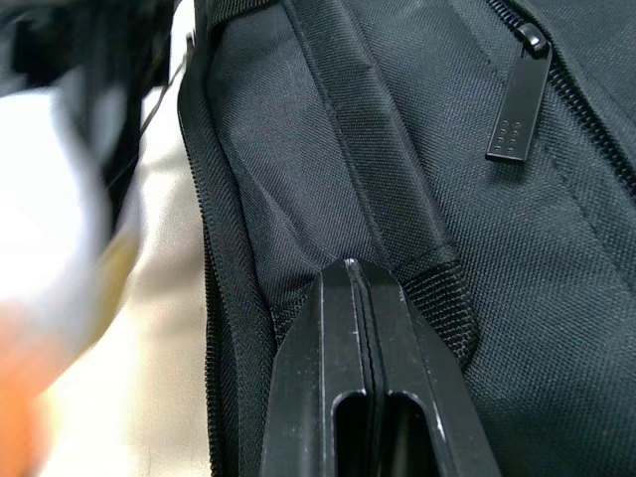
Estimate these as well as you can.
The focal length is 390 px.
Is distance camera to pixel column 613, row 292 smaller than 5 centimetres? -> no
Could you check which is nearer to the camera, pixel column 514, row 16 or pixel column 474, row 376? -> pixel column 474, row 376
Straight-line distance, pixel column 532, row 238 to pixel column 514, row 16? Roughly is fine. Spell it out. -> seven centimetres
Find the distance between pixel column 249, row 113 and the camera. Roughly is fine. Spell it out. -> thirteen centimetres
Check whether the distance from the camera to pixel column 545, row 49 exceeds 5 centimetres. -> yes
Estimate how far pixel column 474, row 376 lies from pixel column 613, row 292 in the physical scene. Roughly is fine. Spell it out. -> three centimetres
